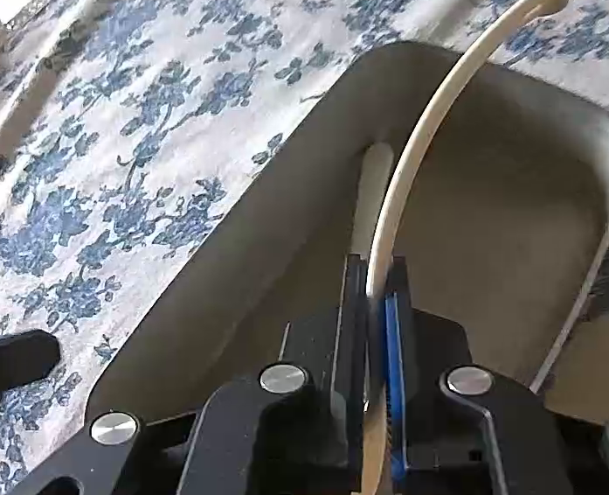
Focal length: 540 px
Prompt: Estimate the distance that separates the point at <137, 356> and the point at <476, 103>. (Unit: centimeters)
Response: ~16.6 cm

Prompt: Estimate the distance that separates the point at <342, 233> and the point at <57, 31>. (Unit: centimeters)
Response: ~30.7 cm

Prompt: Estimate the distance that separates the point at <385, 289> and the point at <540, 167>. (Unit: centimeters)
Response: ~13.6 cm

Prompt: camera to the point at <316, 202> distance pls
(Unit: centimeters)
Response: ~22.9 cm

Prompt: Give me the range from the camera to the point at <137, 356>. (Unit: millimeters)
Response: ~183 mm

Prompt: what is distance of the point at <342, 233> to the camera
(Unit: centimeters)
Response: ~23.4 cm

